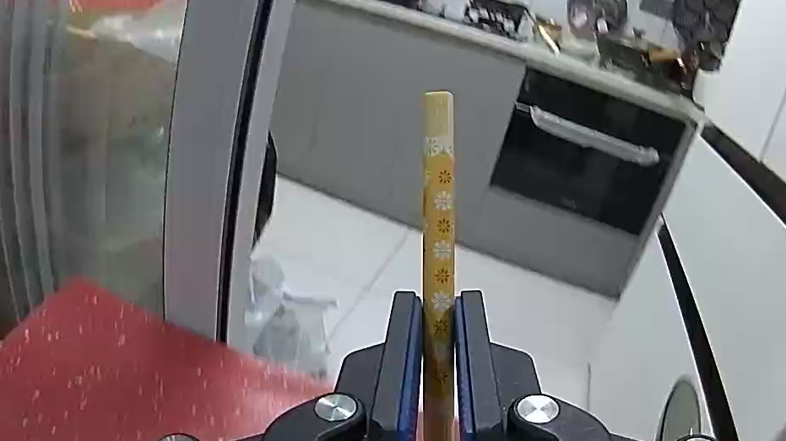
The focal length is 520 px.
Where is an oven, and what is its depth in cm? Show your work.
Position in the image: (582, 149)
Edge pixels: (568, 211), (608, 95)
Apparent span = √((608 - 568)² + (211 - 95)²) = 123 px
Physical span ≈ 42.3 cm
Depth = focal length × physical span / apparent span = 520 × 42.3 / 123 = 178.8 cm
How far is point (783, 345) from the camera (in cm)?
51.1
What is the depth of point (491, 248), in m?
1.900
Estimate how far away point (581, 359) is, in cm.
147.0
